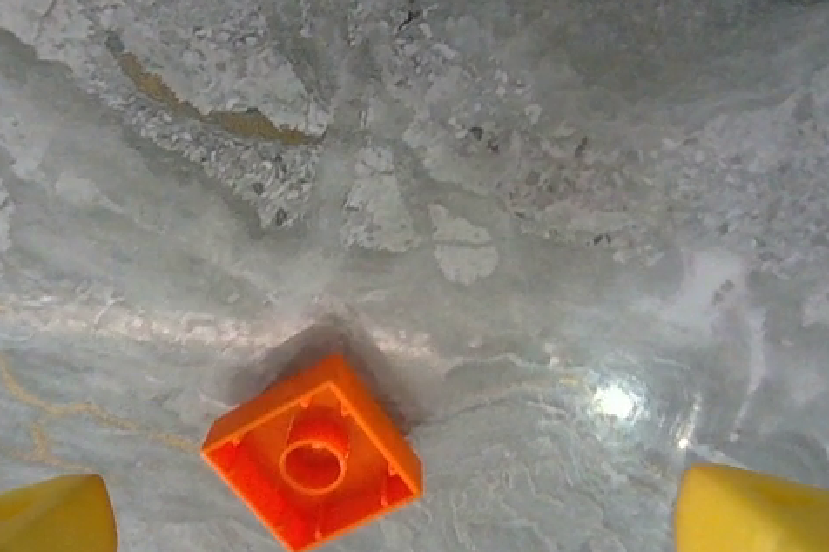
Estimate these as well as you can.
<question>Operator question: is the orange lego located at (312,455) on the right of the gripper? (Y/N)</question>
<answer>N</answer>
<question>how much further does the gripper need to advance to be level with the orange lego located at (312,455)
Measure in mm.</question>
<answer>Still 37 millimeters.</answer>
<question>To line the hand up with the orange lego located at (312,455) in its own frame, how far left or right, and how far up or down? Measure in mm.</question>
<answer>Move the gripper 16 millimeters left and 24 millimeters down.</answer>
